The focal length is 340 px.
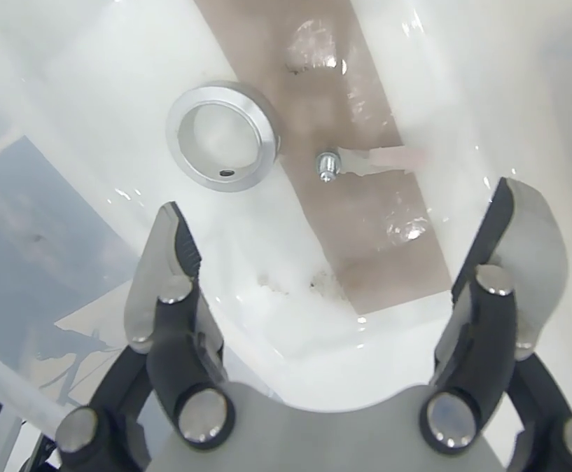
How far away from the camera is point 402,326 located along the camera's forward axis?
218 mm

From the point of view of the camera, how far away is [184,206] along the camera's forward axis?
188 mm

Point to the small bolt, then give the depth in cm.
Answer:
(328,167), 15.6 cm

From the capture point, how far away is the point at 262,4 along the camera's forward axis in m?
0.127

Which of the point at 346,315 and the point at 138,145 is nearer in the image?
the point at 138,145

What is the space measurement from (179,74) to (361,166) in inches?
3.79

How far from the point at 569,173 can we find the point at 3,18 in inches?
10.98

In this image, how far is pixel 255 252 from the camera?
0.199 m

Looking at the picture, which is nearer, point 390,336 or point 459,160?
point 459,160

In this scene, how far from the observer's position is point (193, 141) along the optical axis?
0.527ft

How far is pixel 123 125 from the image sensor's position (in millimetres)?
166

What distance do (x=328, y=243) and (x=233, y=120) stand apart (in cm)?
8.4

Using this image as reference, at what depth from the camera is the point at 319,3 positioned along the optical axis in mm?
125

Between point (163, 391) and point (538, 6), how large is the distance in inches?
7.18

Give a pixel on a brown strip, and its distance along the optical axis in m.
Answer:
(298, 82), 0.143 m

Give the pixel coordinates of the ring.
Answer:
(222, 137)

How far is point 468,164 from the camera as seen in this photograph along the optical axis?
0.154 meters

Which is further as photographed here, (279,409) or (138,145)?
(138,145)

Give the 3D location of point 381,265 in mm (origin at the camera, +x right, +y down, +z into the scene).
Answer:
(58, 17, 194)

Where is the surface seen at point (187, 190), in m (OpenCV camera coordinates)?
(-0.050, -0.024, 0.182)
